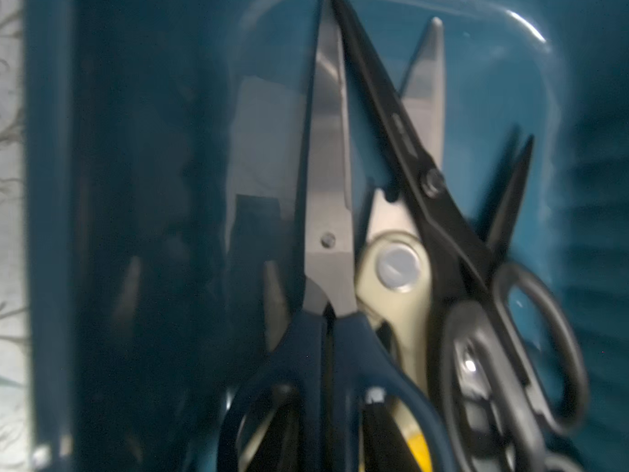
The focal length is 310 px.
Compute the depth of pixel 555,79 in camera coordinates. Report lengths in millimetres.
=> 125 mm
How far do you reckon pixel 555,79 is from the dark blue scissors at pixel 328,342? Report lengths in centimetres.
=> 13.7 cm
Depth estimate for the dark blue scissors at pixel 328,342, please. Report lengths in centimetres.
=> 8.9 cm
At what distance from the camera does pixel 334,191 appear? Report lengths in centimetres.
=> 9.8 cm
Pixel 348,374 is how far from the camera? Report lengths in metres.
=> 0.080 m
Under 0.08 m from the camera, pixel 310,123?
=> no
